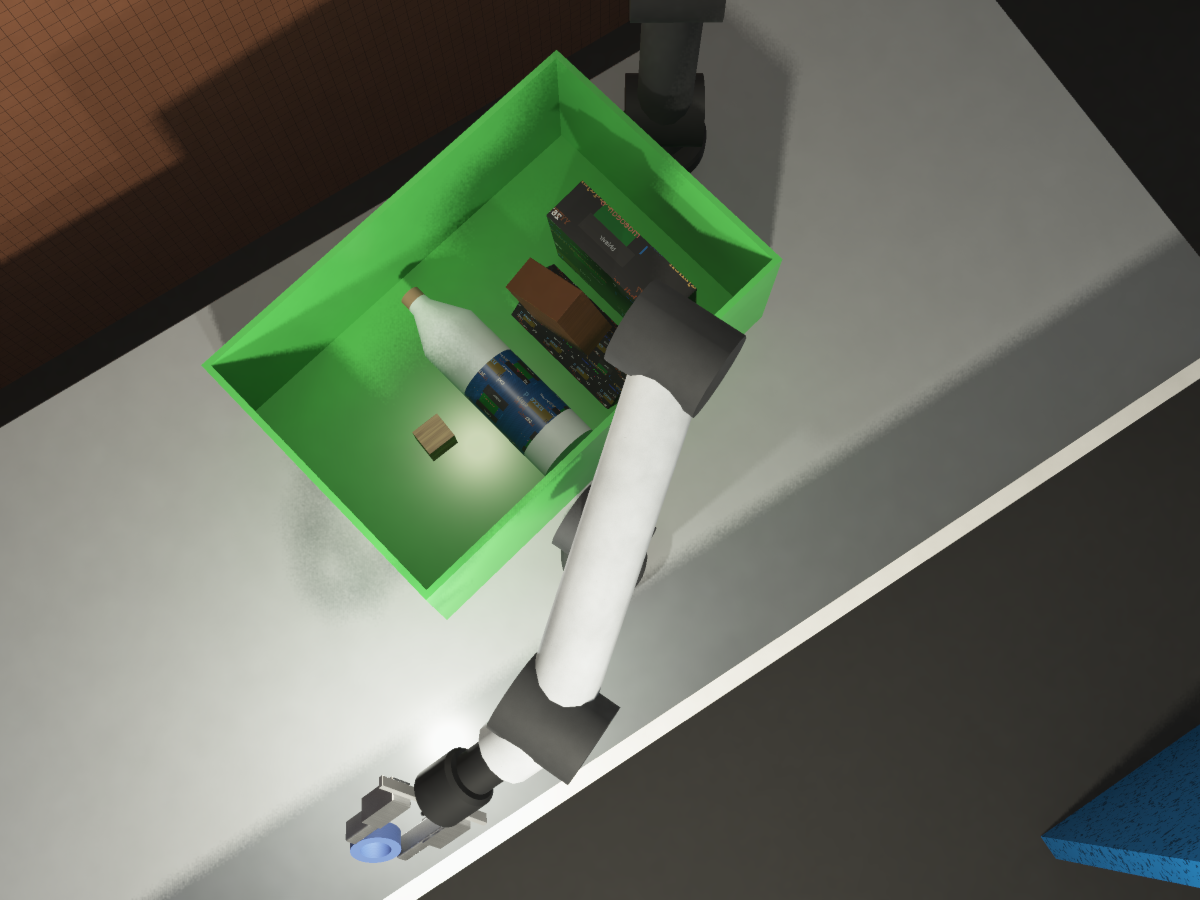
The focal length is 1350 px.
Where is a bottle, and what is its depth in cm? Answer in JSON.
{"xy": [496, 381], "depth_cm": 177.0}
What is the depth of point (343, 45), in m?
2.19
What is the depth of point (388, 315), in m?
1.88
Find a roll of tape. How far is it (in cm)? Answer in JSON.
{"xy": [378, 845], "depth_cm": 141.7}
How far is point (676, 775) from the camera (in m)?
2.36
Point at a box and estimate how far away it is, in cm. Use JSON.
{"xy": [559, 306], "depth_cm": 167.2}
